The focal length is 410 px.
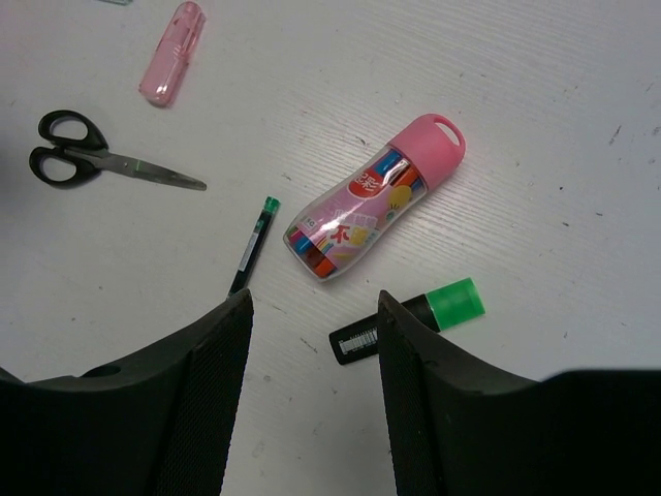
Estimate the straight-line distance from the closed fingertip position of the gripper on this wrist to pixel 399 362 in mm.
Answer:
57

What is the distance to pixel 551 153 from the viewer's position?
276 millimetres

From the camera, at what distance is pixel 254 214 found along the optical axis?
0.310 m

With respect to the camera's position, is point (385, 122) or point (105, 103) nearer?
point (385, 122)

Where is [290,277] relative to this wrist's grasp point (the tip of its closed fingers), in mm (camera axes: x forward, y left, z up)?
(152, 23, -1)

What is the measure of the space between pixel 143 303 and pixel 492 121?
298 mm

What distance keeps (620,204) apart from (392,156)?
0.156 meters

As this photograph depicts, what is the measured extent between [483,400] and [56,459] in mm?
51

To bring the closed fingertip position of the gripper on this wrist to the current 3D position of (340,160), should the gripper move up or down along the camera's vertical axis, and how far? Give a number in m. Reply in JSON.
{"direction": "up", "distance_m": 0.086}

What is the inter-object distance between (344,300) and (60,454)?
0.248 m

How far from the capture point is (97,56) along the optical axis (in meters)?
0.345

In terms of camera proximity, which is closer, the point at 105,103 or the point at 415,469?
the point at 415,469

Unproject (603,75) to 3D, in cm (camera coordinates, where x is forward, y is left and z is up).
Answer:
(27.4, -18.7, 12.2)

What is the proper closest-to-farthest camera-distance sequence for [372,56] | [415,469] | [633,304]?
[415,469] < [633,304] < [372,56]

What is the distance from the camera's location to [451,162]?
0.868 feet

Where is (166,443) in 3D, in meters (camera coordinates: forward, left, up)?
(0.072, 0.030, -0.034)

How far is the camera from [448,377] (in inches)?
2.88

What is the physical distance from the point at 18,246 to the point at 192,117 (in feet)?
0.625

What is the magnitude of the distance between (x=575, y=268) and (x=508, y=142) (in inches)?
3.82

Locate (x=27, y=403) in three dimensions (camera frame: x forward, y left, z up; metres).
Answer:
(0.043, 0.033, -0.016)

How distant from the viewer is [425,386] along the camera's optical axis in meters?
0.073

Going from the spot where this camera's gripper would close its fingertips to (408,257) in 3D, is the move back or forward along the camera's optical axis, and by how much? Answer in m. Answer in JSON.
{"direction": "forward", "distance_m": 0.138}

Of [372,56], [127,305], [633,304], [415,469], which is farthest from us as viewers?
[127,305]

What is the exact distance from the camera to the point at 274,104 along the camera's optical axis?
1.029 feet

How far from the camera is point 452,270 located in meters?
0.282

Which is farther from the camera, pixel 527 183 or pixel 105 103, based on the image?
pixel 105 103

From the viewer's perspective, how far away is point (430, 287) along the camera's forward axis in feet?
0.930
